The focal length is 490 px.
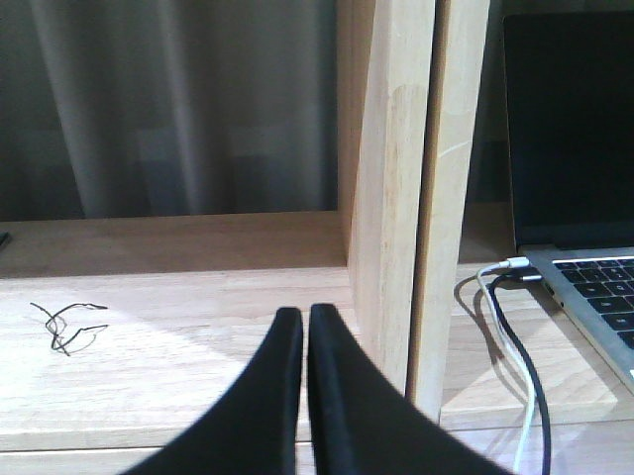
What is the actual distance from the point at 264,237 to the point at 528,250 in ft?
0.833

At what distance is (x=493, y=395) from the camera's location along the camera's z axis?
317 mm

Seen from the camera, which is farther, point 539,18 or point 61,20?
point 61,20

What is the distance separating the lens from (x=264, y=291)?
0.421 m

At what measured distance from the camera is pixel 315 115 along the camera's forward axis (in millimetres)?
602

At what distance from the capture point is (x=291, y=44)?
567 mm

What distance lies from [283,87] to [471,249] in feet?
0.941

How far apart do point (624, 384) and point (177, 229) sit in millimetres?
422

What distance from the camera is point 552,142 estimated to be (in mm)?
461

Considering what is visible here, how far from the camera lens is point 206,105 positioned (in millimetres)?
590

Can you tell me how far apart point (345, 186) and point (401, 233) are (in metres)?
0.212

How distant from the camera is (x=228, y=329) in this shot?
14.88 inches

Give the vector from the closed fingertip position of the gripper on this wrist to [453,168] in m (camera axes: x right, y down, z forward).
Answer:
(0.070, -0.053, 0.116)

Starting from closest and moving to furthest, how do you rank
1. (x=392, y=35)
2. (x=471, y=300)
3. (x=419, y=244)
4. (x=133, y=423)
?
(x=392, y=35), (x=419, y=244), (x=133, y=423), (x=471, y=300)

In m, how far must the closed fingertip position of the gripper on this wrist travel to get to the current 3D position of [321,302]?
0.299

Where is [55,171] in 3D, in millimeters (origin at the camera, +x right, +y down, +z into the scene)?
(-313, -55, 616)

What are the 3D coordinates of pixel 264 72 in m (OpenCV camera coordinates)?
(-0.050, -0.170, 0.581)

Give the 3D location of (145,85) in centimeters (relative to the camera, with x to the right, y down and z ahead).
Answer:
(-18.8, -15.2, 57.4)

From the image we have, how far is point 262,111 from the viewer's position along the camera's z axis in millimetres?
599

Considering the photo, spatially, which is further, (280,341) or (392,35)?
(392,35)

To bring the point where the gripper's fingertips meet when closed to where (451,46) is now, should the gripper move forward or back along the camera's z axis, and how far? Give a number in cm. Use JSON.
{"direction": "forward", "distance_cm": 9.1}

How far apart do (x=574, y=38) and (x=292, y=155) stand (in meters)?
0.325

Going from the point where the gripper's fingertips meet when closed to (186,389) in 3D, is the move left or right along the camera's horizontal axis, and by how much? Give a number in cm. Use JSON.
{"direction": "left", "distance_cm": 7.9}

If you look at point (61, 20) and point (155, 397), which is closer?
point (155, 397)

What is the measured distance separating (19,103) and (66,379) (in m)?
0.388

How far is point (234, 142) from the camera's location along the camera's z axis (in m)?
0.614

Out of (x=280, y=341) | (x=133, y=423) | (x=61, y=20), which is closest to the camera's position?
(x=280, y=341)
